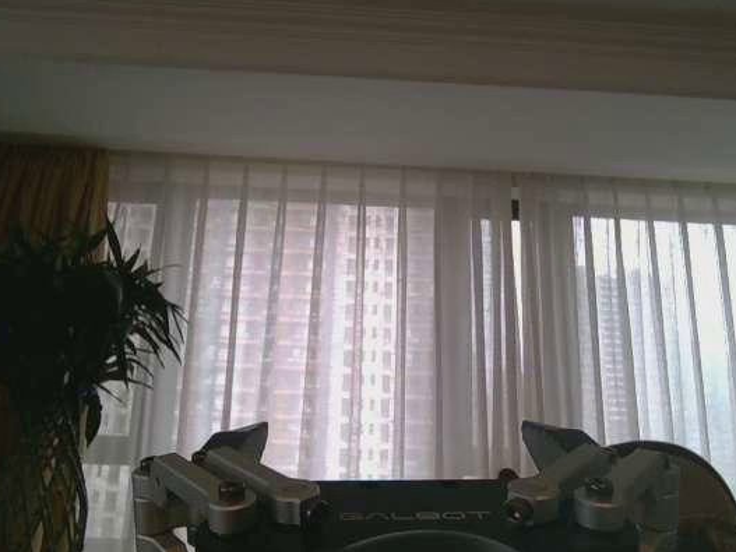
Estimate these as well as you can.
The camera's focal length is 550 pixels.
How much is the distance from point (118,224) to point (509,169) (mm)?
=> 1800 mm
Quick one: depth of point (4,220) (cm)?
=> 230.4 cm
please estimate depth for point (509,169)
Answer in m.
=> 2.535 m
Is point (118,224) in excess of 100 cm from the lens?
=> Yep
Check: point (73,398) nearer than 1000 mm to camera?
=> Nope
